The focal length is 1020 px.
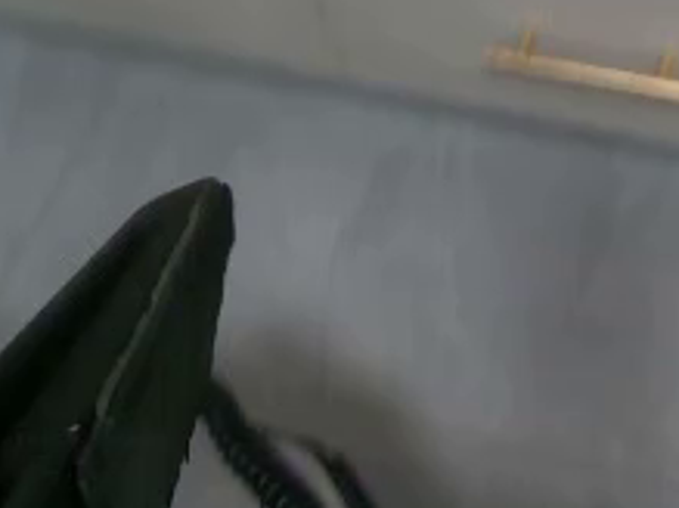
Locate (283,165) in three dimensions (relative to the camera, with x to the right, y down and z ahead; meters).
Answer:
(-0.043, -0.075, 0.867)

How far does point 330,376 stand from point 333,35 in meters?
0.268

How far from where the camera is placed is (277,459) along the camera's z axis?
0.780 metres

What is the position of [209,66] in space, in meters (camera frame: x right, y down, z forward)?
(-0.109, -0.165, 0.918)

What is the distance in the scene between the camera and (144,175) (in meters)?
0.900

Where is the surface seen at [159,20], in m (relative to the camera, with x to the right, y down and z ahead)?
(-0.146, -0.198, 0.890)

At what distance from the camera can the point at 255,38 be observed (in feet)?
2.822

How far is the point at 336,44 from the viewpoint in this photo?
825 millimetres

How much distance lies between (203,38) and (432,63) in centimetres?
20.8

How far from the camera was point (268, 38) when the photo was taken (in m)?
0.854

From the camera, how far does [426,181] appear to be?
2.713 ft

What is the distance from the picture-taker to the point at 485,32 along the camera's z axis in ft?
2.378

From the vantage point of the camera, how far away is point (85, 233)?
0.898m

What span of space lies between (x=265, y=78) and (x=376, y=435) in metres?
0.329

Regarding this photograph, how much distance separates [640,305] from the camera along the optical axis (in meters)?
0.742

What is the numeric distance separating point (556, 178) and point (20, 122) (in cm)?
47.7

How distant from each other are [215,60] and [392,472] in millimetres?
395

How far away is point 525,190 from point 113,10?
0.383 meters
